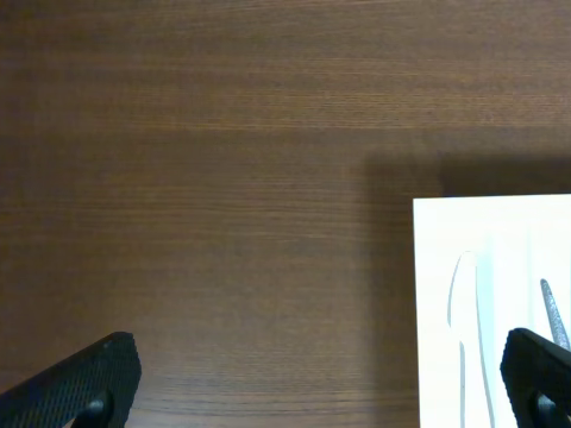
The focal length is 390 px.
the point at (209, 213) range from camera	37.0 cm
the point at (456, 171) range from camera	33.9 cm
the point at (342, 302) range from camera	35.1 cm
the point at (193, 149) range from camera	37.4 cm
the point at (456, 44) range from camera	34.1 cm
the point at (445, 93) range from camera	34.2 cm
